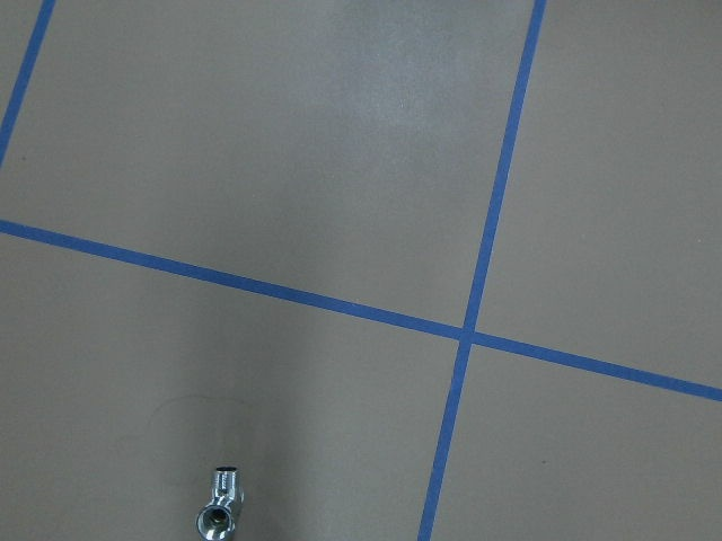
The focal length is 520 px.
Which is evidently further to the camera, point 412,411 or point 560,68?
point 560,68

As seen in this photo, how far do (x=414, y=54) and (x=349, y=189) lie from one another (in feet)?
0.429

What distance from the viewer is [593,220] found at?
440 mm

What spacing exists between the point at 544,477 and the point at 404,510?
0.380 feet

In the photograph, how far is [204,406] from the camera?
40.7cm

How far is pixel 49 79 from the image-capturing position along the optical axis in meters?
0.423

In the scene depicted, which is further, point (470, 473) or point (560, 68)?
point (560, 68)

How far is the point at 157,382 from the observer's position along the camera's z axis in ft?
1.333

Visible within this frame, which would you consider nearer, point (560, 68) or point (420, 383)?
point (420, 383)

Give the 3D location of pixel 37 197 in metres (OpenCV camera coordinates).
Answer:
(-0.257, -0.057, 0.413)

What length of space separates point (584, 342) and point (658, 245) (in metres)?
0.106

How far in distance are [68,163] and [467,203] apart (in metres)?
0.326

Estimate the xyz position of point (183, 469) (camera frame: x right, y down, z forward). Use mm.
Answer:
(-137, 155, 402)

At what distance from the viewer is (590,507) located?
1.374ft

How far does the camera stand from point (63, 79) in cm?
42.3

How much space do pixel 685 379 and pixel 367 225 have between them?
0.295 metres

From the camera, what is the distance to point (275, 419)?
40.9cm

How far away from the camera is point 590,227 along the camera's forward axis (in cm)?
44.0

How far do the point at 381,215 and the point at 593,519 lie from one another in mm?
299

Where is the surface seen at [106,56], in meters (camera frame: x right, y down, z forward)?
(-0.209, -0.174, 0.427)

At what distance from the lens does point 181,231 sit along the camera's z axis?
418mm
